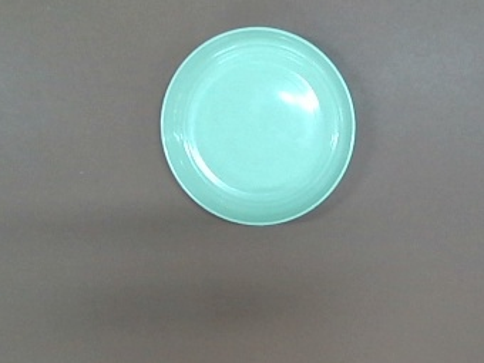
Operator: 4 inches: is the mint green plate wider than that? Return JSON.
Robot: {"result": true}
